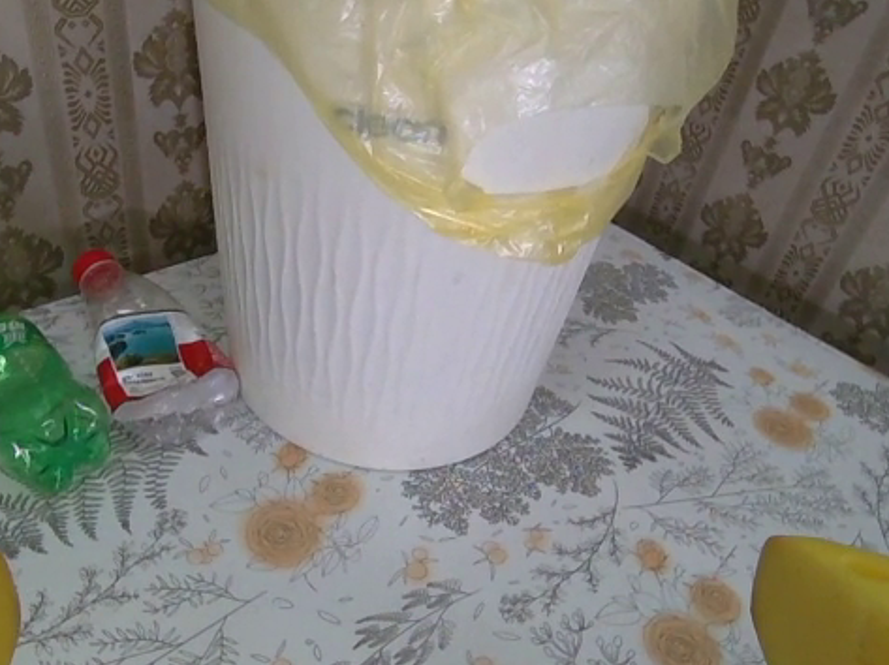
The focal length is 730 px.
Which half of the photo would you search to find the green bottle at pixel <23, 397>, right or left?
(A) left
(B) right
A

Nudging the red-capped bottle at pixel <147, 357> sideways with fingers on its left side in the camera's view: away from the gripper or toward the gripper?
(A) away from the gripper
(B) toward the gripper
B

